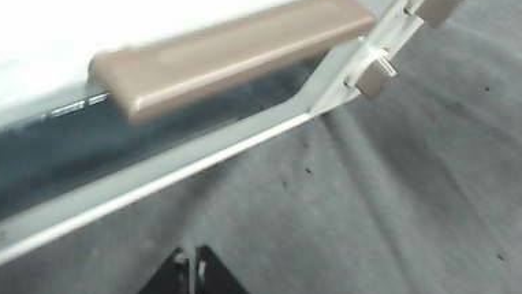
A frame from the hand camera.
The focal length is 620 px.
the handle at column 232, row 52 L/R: right
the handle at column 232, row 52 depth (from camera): 24.2 cm
